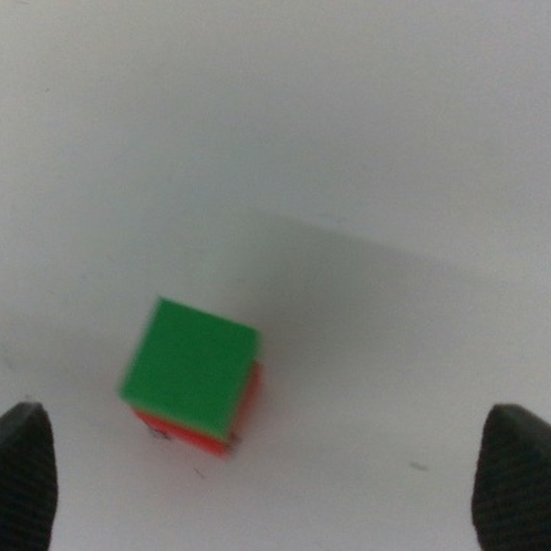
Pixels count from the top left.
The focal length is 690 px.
How far left or right should I steer the arm to line up with the green cube?
(A) right: 2.4 cm
(B) left: 2.4 cm
B
Suppose you drive the end effector forward by 30 cm. Would you still come up short of the green cube?
(A) Yes
(B) No
B
